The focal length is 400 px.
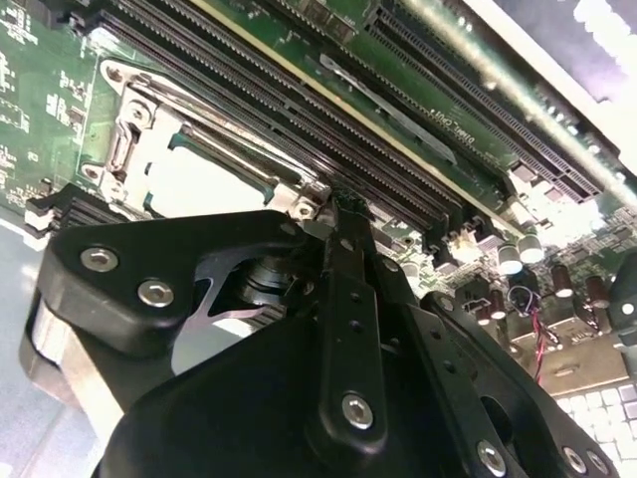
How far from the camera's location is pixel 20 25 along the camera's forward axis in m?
0.127

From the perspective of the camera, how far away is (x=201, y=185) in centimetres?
15.4

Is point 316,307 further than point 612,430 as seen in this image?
No

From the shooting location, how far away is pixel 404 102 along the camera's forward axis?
0.122 m

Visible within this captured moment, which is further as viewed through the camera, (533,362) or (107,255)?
(533,362)

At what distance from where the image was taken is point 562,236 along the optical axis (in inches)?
5.86

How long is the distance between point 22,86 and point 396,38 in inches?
5.40

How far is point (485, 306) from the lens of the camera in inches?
6.80

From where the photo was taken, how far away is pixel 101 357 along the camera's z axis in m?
0.067

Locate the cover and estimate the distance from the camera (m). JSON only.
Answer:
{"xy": [214, 149], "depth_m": 0.144}

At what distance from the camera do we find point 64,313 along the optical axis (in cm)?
6.8

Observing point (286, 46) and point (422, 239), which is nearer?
point (286, 46)

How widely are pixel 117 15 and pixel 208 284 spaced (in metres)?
0.087

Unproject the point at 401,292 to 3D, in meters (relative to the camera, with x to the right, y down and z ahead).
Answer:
(0.024, 0.015, 0.110)

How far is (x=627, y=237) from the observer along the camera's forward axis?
143mm

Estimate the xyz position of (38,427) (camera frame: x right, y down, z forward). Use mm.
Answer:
(-121, 83, 169)

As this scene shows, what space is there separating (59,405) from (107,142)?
0.120 m

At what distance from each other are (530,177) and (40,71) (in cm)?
17.5
